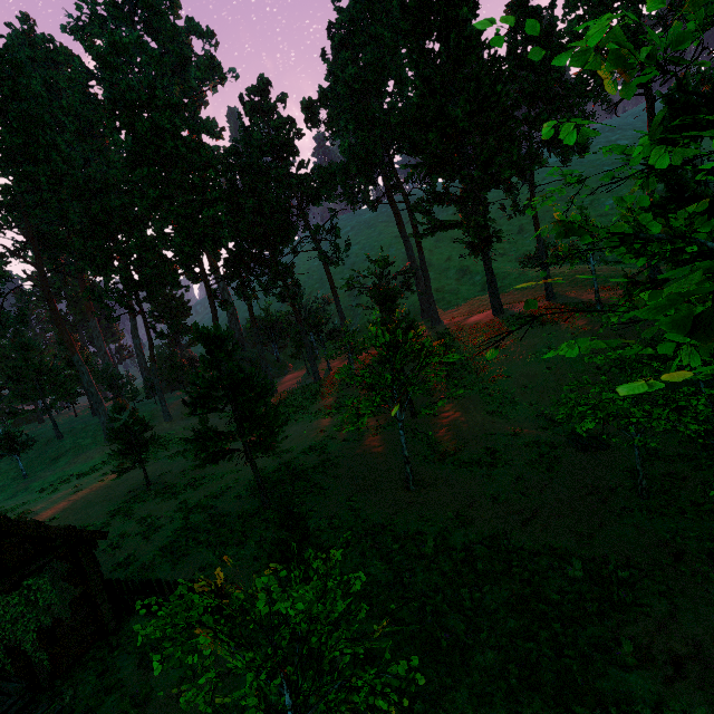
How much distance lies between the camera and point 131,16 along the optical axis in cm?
4525

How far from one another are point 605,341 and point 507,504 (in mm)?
11743

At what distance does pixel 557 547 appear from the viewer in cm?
1153

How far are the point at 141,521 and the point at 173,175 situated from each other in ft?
84.3

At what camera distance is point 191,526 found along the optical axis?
17.2 meters

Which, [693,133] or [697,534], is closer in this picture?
[693,133]

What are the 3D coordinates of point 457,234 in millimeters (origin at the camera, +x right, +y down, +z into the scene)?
(17967, -21740, 63531)

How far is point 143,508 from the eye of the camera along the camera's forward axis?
21109 millimetres

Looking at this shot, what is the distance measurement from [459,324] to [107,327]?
226 feet

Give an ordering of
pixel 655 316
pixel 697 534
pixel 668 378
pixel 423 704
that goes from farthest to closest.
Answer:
pixel 697 534, pixel 423 704, pixel 655 316, pixel 668 378

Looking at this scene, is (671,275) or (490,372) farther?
(490,372)

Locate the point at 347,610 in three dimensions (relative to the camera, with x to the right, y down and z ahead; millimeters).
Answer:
(-282, 7559, 10633)

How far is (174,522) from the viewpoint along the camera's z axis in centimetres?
1800

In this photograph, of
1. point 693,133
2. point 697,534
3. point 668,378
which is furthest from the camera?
point 697,534

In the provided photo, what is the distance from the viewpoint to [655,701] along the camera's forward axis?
704 cm

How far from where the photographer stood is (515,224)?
58.2m

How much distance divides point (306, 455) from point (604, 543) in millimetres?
14902

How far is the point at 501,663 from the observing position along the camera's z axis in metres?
8.24

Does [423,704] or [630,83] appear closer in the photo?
[630,83]

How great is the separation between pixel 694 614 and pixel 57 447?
48.0 meters

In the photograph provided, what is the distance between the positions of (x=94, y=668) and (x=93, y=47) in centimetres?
5137

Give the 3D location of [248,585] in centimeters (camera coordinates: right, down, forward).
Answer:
(-383, 804, 1258)

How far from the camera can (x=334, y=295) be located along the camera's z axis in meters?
39.2
